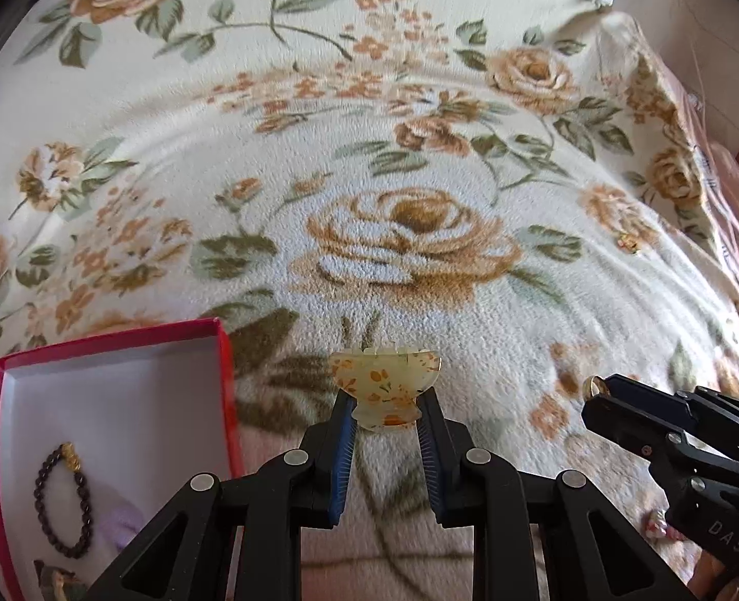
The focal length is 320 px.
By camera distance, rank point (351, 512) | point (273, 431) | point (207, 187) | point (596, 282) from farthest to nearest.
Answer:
1. point (207, 187)
2. point (596, 282)
3. point (273, 431)
4. point (351, 512)

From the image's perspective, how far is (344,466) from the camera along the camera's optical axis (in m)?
0.09

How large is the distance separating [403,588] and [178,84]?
44.8cm

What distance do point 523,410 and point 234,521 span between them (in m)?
0.15

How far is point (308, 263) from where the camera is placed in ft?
0.64

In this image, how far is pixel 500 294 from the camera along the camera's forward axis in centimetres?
19.1

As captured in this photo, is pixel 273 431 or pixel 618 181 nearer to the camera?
pixel 273 431

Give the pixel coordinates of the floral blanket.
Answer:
(433, 171)

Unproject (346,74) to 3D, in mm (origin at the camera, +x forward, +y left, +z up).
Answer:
(316, 32, 278)

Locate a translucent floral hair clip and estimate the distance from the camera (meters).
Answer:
(385, 389), 0.114 meters

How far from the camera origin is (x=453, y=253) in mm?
206

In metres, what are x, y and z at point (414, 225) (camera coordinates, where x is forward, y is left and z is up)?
(0.218, -0.031, 0.054)

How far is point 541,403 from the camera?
0.15 meters

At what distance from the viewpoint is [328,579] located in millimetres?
100

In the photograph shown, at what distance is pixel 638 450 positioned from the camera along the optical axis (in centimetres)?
8.6

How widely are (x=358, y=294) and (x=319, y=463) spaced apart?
11.7 centimetres

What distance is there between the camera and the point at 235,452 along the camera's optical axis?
0.12 m

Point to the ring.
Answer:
(595,387)

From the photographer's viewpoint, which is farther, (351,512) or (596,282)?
(596,282)

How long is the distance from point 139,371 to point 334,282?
0.13m
